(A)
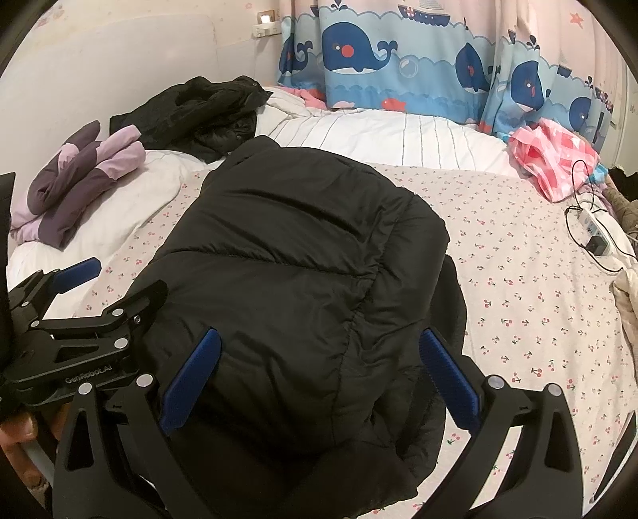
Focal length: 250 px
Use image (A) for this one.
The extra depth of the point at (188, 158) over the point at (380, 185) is 42.4 cm.
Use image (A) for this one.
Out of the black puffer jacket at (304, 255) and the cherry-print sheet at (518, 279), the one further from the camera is the cherry-print sheet.
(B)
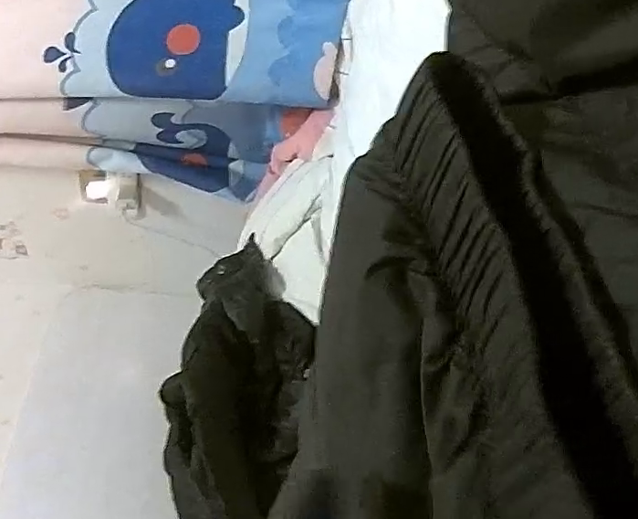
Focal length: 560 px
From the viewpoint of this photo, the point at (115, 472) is 105.9 cm away.
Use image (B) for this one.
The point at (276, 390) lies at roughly 76.1 cm from the camera.
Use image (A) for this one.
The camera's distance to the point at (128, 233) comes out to 39.5 cm.
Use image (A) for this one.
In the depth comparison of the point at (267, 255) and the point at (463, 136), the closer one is the point at (267, 255).
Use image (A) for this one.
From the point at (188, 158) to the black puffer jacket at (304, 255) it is 65.3 cm.
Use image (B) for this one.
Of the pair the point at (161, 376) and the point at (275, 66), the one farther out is the point at (161, 376).
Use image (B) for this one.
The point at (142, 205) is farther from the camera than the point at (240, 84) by 39.0 cm.
